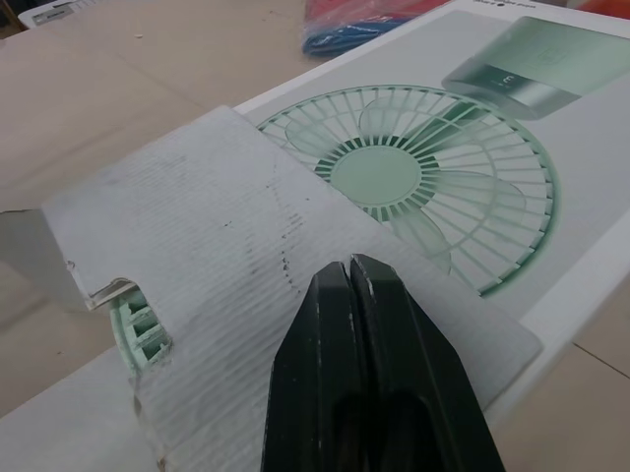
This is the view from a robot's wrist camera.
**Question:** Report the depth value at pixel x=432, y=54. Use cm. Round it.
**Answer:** 18 cm, roughly.

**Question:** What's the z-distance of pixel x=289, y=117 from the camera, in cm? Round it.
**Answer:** I'd say 16 cm.

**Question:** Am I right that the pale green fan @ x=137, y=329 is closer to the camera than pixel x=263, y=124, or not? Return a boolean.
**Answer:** true

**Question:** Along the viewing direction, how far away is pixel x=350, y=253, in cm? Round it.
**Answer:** Looks like 11 cm.

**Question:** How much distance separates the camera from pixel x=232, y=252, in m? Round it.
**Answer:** Approximately 0.12 m.

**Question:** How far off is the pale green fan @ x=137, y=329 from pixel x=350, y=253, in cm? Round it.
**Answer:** ~7 cm

